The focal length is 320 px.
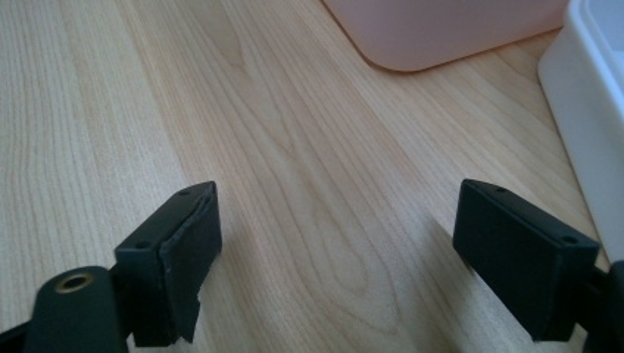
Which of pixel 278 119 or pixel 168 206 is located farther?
pixel 278 119

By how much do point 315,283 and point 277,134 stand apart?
5.7 centimetres

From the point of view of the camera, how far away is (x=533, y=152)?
11.9 centimetres

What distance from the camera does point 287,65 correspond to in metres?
0.142

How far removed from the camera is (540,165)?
0.116m

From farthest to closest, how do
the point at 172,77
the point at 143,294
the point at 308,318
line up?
the point at 172,77 > the point at 308,318 > the point at 143,294

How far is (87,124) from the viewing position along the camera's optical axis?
0.126 meters

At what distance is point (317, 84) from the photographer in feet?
0.446

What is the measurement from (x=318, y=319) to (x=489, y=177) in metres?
0.077

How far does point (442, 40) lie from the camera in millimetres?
128

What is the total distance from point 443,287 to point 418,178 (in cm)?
3.7

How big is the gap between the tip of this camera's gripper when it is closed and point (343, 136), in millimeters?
25

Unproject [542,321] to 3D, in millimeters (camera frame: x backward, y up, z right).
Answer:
(-61, -28, 44)

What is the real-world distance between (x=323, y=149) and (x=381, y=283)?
51 mm

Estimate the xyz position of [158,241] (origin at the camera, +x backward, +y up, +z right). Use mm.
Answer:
(-60, -12, -29)

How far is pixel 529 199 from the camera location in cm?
11.0

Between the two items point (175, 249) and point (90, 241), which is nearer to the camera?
point (175, 249)

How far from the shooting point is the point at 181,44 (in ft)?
0.487

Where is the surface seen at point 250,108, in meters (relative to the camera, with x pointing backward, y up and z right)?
(-0.129, 0.028, -0.024)

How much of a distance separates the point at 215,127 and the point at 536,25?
14.7 centimetres

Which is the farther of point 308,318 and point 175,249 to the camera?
point 308,318

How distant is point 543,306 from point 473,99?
0.309 feet

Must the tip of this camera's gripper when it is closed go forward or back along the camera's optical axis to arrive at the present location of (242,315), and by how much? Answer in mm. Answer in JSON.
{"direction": "back", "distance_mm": 20}

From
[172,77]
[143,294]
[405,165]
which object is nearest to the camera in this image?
[143,294]

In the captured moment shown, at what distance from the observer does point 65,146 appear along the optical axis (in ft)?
0.396

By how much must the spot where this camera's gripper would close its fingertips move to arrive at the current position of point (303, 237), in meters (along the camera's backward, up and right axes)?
(0.009, -0.013, -0.011)

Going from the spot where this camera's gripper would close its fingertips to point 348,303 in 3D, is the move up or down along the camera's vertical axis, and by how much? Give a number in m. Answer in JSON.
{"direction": "down", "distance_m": 0.031}
